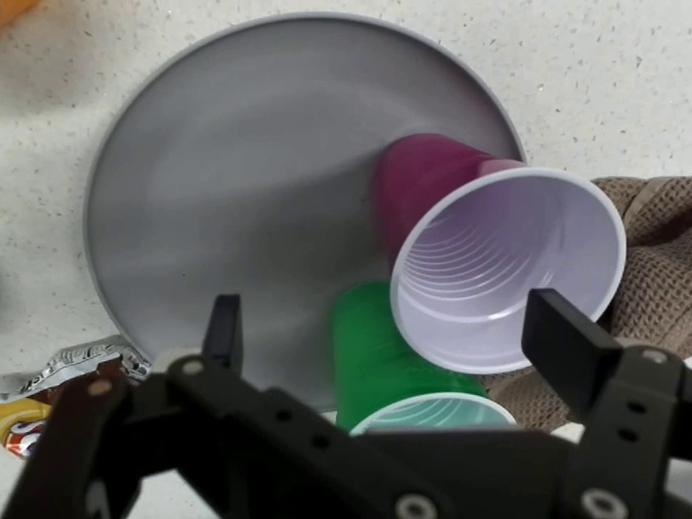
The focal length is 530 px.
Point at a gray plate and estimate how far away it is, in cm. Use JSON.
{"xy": [226, 210], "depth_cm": 31.5}
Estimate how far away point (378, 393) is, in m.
0.247
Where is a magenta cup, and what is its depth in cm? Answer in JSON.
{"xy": [499, 228], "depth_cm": 26.2}
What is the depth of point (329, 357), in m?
0.374
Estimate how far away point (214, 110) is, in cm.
28.5
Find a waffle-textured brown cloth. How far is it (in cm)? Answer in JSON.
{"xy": [678, 210], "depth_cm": 31.1}
